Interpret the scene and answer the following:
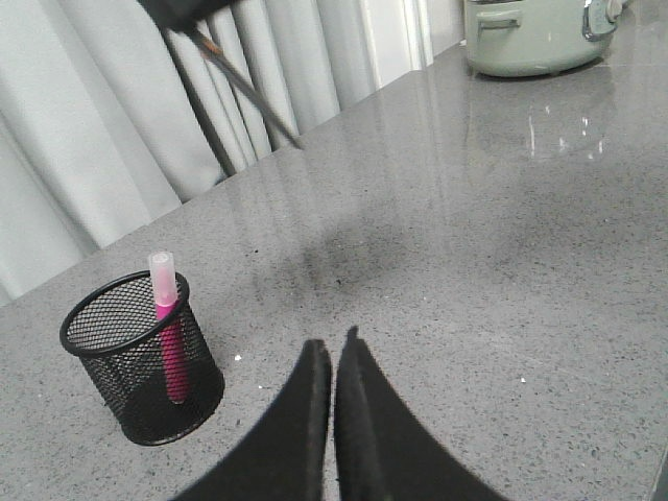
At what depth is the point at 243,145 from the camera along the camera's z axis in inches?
32.36

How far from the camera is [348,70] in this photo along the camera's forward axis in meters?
0.97

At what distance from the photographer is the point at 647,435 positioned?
0.998 ft

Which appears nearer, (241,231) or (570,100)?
(241,231)

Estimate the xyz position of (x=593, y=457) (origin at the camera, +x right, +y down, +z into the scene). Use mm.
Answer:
(149, 132, 300)

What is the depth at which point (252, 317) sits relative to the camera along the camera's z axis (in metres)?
0.48

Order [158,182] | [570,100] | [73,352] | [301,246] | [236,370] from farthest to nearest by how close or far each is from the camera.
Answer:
[570,100]
[158,182]
[301,246]
[236,370]
[73,352]

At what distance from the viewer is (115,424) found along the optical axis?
399mm

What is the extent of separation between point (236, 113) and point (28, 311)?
39.8cm

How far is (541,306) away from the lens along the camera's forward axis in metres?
0.41

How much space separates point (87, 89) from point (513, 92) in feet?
2.06

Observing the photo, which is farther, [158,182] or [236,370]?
[158,182]

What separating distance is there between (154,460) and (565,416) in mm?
275

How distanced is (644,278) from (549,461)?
7.62 inches

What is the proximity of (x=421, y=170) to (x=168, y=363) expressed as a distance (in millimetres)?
431

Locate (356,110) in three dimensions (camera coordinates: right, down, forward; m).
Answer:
(0.040, -0.220, 0.943)

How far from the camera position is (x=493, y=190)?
1.937ft

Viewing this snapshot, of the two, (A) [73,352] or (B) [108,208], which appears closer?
(A) [73,352]

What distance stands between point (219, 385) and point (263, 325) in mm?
78

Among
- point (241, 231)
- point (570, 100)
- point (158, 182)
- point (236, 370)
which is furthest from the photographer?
point (570, 100)

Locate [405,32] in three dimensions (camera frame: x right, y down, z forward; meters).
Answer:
(0.145, -0.404, 1.060)

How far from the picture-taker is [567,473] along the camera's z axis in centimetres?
29.5

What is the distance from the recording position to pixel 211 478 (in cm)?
6.4
